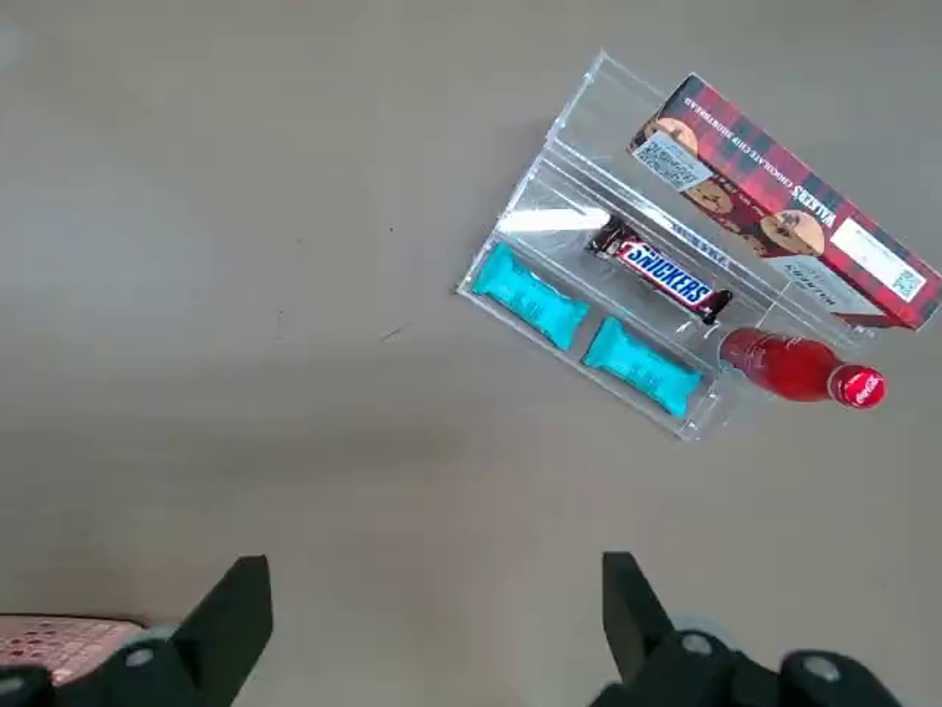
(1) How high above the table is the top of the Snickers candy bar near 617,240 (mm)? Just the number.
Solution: 91
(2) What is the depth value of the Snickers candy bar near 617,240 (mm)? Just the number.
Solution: 543
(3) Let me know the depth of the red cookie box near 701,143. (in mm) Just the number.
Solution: 393
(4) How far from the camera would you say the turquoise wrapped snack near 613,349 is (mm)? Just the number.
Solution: 608
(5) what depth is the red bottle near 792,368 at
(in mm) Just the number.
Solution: 442
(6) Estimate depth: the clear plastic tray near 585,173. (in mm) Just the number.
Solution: 606
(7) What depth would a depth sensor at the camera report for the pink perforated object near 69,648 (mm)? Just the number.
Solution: 615
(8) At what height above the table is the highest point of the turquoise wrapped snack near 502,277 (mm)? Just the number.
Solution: 35
